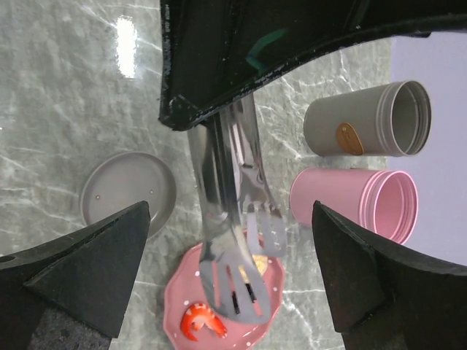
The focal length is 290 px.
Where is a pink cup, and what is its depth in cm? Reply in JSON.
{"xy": [359, 195], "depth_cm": 37.5}
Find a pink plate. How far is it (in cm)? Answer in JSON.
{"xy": [184, 289], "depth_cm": 38.5}
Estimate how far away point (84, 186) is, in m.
0.33
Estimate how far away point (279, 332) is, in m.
0.49
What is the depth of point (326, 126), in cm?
45.2
